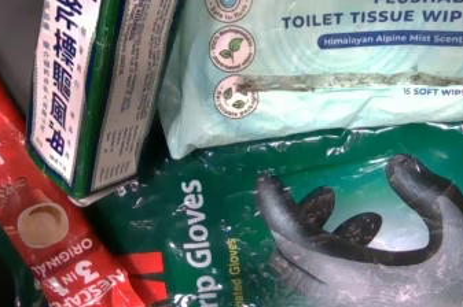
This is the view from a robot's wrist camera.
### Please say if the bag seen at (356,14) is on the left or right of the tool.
right

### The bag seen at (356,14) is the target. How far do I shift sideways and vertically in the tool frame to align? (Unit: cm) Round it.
4 to the right and 4 up

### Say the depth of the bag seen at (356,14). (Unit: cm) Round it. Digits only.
14

